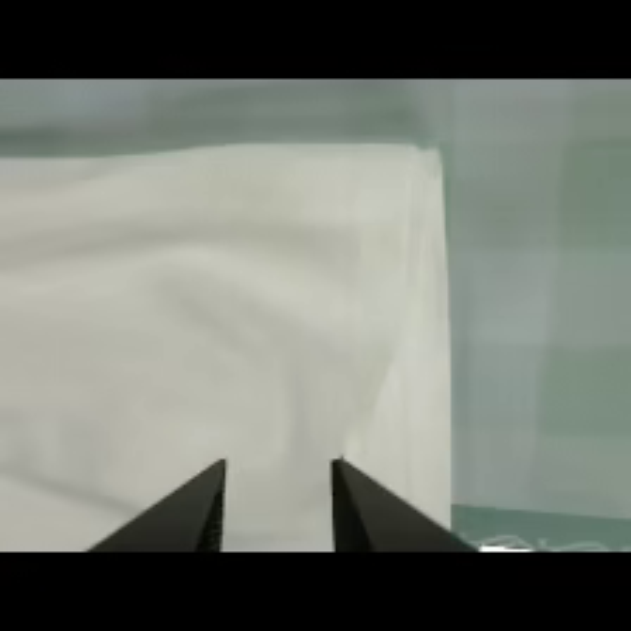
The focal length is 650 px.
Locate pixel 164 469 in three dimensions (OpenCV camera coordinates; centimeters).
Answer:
(-5.6, 6.0, 33.2)

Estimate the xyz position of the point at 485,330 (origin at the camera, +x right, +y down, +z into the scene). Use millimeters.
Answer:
(89, -9, 272)

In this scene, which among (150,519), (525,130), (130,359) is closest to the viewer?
(150,519)

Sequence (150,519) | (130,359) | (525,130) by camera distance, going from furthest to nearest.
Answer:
(130,359) > (525,130) > (150,519)

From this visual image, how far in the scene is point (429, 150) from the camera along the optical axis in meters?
0.249

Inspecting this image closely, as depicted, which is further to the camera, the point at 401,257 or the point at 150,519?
the point at 401,257

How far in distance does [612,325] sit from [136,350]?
0.683 ft

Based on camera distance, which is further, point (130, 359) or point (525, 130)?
point (130, 359)

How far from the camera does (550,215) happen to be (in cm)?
24.9

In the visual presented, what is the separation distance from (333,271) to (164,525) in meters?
0.158

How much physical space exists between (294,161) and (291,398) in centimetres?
10.7

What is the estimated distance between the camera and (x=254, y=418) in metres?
0.311

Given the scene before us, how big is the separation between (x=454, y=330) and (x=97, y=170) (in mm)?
168

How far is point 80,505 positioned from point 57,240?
0.146 meters

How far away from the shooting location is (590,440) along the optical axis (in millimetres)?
282

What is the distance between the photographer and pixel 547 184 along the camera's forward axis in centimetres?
24.4

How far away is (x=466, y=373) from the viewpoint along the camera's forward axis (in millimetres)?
281

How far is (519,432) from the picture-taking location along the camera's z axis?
0.940 ft

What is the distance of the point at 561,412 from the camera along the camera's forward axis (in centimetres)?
28.0

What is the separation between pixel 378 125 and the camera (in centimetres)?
24.9

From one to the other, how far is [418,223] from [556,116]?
6.1 cm

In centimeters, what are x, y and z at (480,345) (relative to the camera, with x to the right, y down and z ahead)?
(8.8, -0.3, 27.5)
